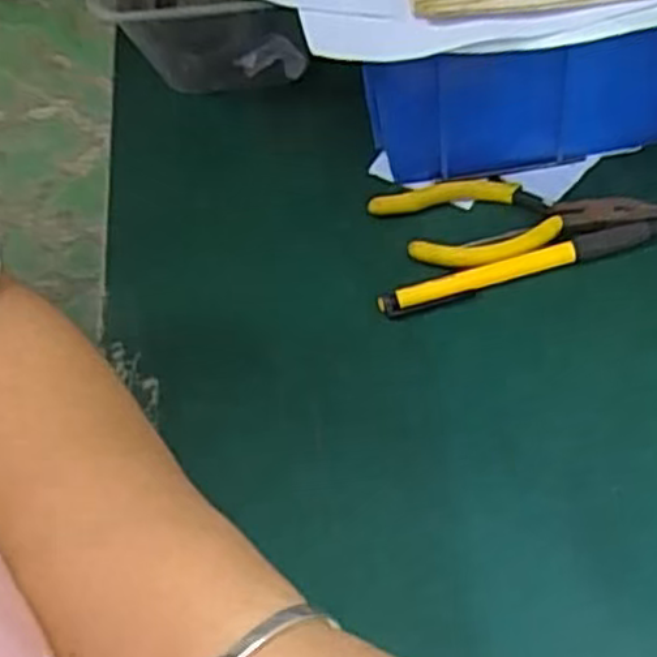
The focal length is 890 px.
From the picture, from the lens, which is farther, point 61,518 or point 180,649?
point 61,518

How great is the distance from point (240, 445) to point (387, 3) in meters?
0.185

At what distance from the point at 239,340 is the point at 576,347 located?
0.146m

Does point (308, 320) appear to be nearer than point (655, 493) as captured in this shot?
No

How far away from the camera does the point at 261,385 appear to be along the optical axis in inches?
14.94

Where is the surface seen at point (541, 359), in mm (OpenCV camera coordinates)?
(90, 13, 365)

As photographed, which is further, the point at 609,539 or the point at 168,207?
the point at 168,207

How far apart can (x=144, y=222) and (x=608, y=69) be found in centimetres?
22.6

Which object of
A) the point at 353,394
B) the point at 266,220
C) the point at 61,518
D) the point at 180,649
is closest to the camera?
the point at 180,649

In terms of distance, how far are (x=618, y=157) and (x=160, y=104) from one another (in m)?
0.232

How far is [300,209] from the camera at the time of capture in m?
0.441

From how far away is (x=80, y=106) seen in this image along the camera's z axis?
1.762 meters

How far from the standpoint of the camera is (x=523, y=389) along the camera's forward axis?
0.359 metres

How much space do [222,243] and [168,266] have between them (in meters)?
0.027

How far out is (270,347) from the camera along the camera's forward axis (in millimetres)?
390

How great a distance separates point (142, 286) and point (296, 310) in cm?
7.5

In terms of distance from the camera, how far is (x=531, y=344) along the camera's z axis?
37.1 cm

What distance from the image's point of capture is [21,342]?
0.283 m

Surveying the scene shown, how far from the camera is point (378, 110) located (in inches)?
16.66

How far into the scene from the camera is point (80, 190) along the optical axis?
5.273 ft

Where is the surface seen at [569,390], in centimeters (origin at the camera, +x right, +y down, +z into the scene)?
(9.9, 2.5, 35.4)

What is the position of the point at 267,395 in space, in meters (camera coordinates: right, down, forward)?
(-0.024, 0.029, 0.376)

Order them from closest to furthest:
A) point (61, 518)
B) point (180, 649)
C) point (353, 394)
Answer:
point (180, 649) → point (61, 518) → point (353, 394)
